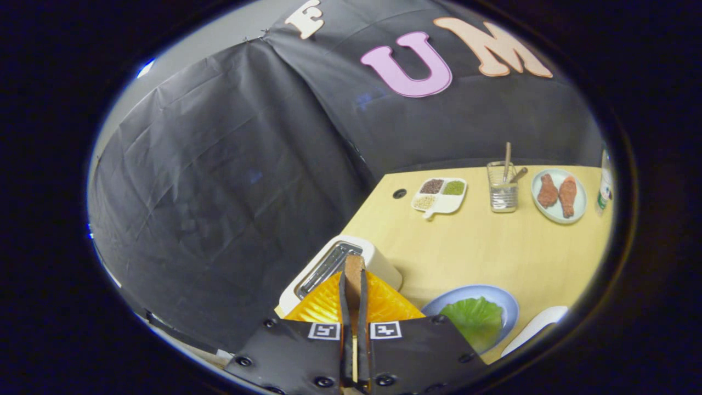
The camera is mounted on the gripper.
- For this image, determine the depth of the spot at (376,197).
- 0.740 metres.
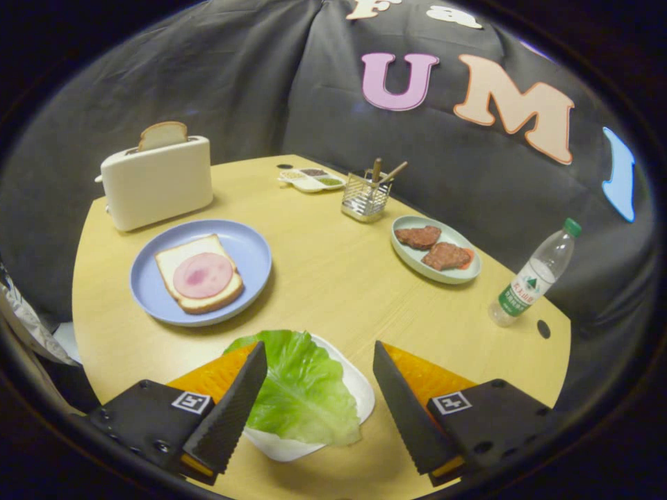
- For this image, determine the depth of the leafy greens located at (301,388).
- 0.179 metres.
